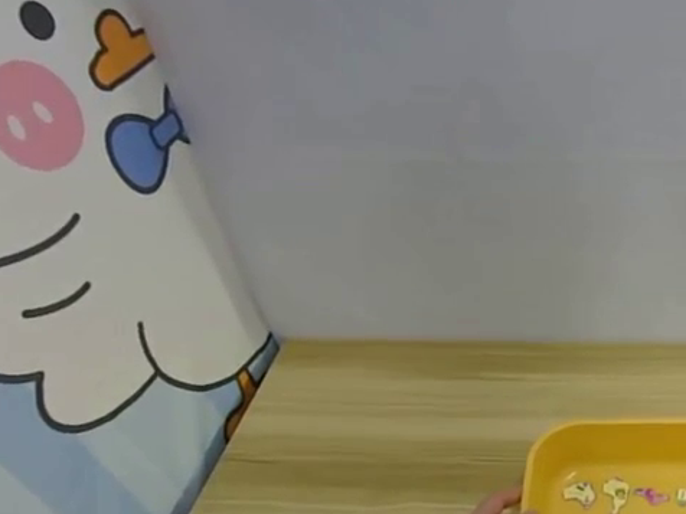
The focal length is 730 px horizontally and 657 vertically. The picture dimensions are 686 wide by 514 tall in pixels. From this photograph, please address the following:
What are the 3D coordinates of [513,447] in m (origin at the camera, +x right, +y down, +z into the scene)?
(0.158, 0.206, 0.696)

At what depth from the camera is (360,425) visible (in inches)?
30.34

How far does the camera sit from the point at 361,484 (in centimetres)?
71.5

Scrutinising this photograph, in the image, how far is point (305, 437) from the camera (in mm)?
778

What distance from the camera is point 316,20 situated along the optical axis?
759mm

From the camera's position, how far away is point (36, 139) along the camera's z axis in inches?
26.03

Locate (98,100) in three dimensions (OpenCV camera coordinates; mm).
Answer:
(-189, -139, 718)

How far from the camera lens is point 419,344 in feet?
2.801

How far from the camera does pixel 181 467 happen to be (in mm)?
764

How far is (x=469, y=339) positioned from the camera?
2.730 ft

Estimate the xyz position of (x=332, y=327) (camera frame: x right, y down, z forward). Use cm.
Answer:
(-1.2, 9.0, 88.7)

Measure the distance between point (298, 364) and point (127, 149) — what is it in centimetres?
29.4

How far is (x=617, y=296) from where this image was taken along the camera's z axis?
2.401 ft
